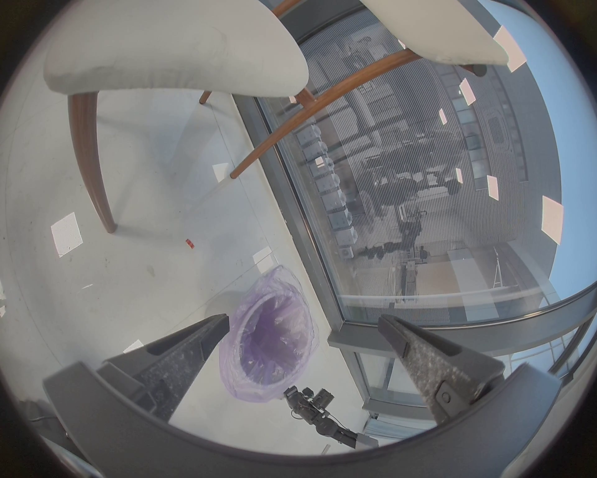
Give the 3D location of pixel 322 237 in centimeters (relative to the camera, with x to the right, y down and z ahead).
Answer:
(11.7, -0.9, 77.4)

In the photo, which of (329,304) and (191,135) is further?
(329,304)

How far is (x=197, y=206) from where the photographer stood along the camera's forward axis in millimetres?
455

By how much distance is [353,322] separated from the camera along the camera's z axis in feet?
2.89

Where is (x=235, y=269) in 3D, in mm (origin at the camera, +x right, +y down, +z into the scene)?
(-212, 102, 530)

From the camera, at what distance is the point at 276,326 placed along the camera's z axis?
38.3 centimetres

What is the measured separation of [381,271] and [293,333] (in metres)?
0.51

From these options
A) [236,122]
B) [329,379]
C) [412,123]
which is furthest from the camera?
[329,379]

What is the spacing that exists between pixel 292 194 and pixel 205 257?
0.46 meters

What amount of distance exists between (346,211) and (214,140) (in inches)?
23.54

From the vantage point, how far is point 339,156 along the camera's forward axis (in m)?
0.57

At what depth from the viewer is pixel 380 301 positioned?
745 millimetres

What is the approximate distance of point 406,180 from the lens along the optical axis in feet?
1.58

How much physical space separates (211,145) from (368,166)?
58.1 cm

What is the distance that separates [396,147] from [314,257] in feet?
1.92

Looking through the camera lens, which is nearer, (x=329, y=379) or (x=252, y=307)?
(x=252, y=307)

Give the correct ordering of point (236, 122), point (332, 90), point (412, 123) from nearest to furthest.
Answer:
point (332, 90) → point (412, 123) → point (236, 122)

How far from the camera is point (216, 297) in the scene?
0.46 metres

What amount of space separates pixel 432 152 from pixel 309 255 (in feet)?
2.12

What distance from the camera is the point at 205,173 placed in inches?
18.98

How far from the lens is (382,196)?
0.55 m

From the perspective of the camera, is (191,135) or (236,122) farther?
(236,122)

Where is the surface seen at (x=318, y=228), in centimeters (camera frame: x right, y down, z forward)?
(9.7, -4.8, 76.6)
